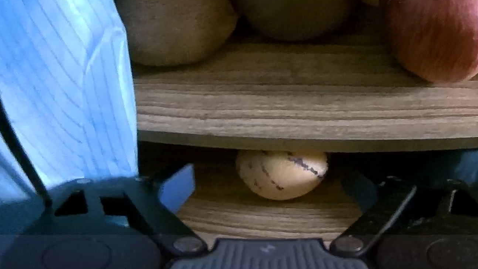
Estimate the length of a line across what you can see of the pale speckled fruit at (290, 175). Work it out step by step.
True size: about 4.5 cm
Edge pixels: (238, 174), (323, 177)
Apparent size = sqrt((323 - 238)^2 + (177 - 174)^2) = 85 px
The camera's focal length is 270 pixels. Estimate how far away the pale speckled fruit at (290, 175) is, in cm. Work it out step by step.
Distance from the camera = focal length * true size / apparent size = 270 * 4.5 / 85 = 14.3 cm
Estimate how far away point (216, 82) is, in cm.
13.3
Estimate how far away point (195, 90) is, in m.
0.130
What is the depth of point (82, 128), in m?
0.091
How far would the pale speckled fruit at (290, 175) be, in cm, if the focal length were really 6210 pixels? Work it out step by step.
Distance from the camera = focal length * true size / apparent size = 6210 * 4.5 / 85 = 328.8 cm
